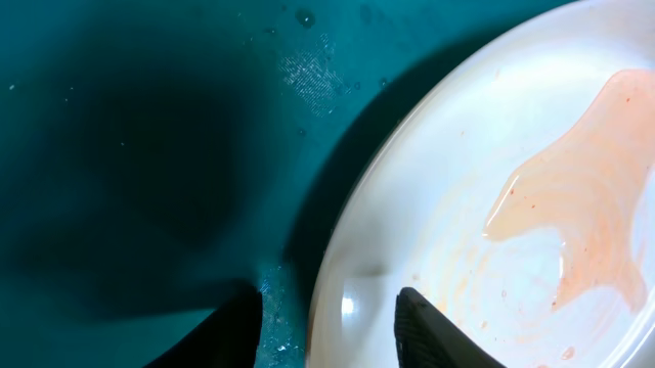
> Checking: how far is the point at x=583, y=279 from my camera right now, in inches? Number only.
5.3
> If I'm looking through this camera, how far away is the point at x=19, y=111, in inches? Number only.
2.9
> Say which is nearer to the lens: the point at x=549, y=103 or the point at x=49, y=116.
point at x=49, y=116
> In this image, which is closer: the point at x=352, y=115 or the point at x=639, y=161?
point at x=352, y=115
